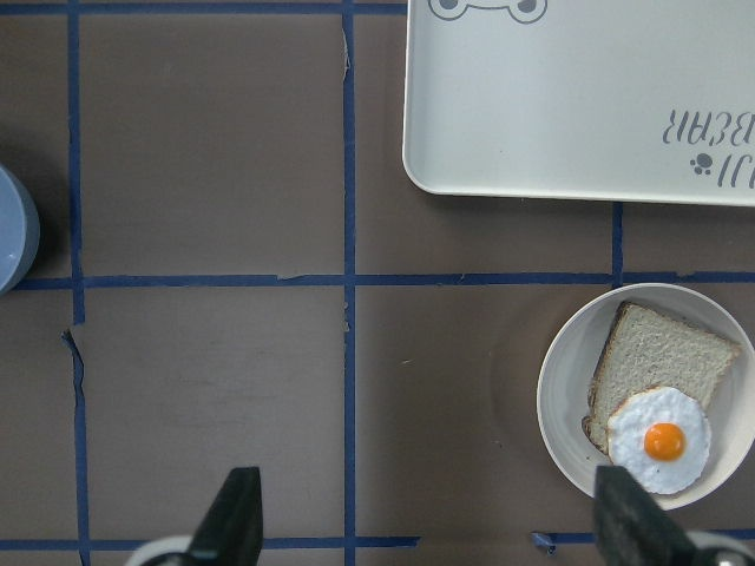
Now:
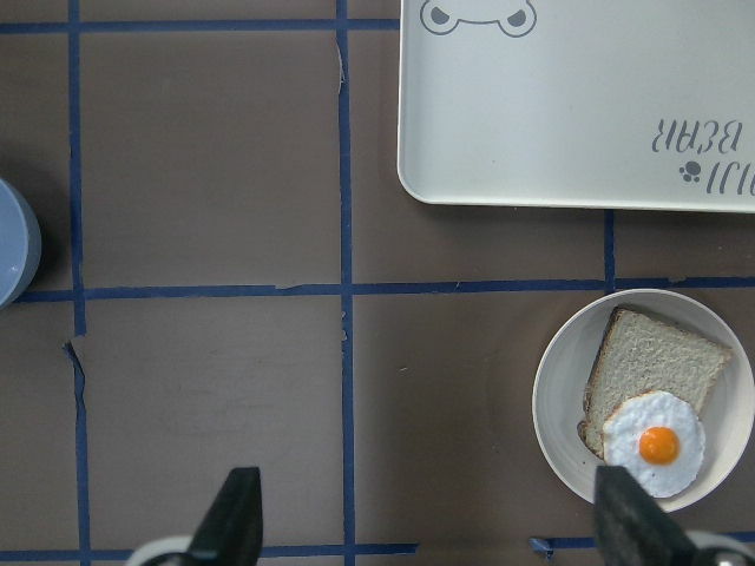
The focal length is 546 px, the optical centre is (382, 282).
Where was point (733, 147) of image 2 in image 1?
[745, 140]
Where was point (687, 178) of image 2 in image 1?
[698, 171]
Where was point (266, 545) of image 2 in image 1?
[266, 537]
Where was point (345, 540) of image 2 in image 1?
[345, 533]
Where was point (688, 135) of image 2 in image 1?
[700, 126]
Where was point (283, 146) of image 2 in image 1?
[287, 134]
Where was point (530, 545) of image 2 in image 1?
[532, 540]
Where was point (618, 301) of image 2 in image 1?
[626, 295]
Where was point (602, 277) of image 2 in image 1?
[609, 271]
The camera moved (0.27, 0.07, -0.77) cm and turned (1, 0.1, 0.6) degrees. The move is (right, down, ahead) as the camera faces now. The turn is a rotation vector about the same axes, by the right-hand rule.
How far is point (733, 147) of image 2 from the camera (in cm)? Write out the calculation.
In image 1: (745, 140)
Lens distortion: small
Without the rotation = (745, 140) rotated by (-1, -0.1, -0.6) degrees = (741, 147)
Parallax in x = 741 - 733 = 8 px, too small to triangulate
Depth ~ 49.8 cm
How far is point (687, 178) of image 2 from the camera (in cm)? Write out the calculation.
In image 1: (698, 171)
Lens distortion: small
Without the rotation = (698, 171) rotated by (-1, -0.1, -0.6) degrees = (695, 178)
Parallax in x = 695 - 687 = 8 px, too small to triangulate
Depth ~ 49.7 cm
